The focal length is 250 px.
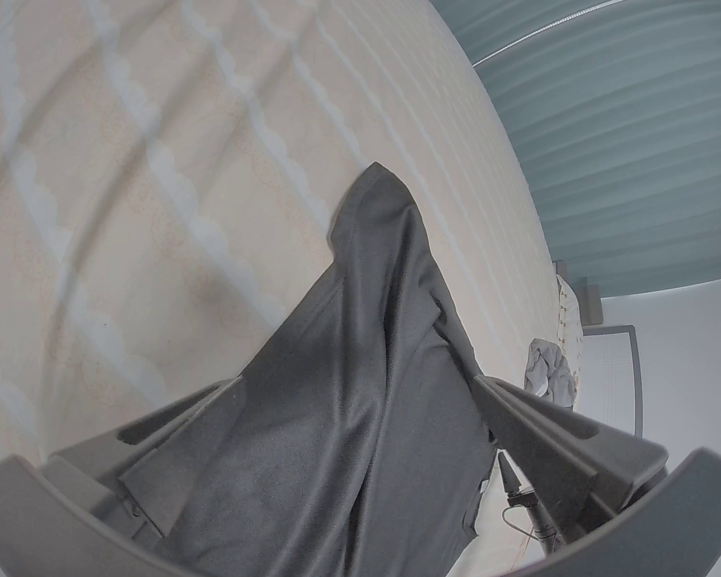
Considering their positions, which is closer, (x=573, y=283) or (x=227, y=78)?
(x=227, y=78)

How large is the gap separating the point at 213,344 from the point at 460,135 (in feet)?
1.632

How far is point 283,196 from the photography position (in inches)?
6.04

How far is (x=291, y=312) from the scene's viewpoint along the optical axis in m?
0.153

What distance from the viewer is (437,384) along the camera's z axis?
0.248m

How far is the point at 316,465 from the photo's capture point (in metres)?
0.150

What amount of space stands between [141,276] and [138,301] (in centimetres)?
1.3

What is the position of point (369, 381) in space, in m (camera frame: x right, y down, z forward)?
(0.007, 0.069, 0.180)

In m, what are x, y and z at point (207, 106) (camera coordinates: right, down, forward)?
(-0.097, -0.112, 0.114)

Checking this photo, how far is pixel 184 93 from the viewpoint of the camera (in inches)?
4.06

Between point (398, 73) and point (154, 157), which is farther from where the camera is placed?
point (398, 73)

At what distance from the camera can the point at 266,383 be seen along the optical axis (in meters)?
0.136

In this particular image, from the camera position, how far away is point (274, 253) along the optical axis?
14.8 centimetres

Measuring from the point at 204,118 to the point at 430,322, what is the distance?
0.816 ft

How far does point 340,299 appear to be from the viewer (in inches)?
6.82

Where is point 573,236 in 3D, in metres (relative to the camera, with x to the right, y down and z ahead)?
(1.318, -0.286, 1.217)

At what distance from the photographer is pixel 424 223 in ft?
0.871

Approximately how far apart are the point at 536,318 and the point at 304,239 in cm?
75.4

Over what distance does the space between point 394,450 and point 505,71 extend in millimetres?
1532

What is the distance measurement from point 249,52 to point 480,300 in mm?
400

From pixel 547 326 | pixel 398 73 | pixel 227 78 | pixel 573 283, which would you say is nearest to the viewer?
pixel 227 78

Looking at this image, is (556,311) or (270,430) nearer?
(270,430)

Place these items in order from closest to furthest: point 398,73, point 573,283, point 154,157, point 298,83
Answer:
point 154,157 → point 298,83 → point 398,73 → point 573,283
